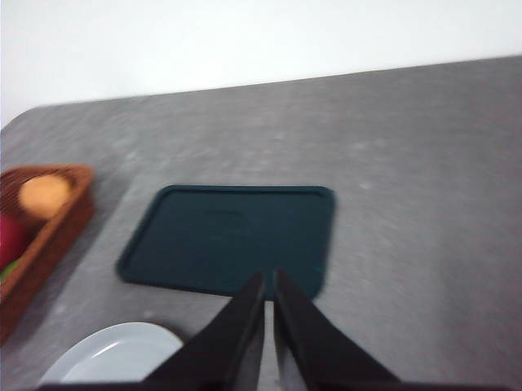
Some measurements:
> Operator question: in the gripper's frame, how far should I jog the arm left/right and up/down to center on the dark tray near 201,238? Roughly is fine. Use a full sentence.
It's 85 mm left and 152 mm down in the gripper's frame.
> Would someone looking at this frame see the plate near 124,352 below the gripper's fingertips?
Yes.
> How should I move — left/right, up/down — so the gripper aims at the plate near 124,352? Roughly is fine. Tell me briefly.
Shift 150 mm left and 222 mm down.
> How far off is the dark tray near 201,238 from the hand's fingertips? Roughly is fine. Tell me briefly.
About 362 mm.
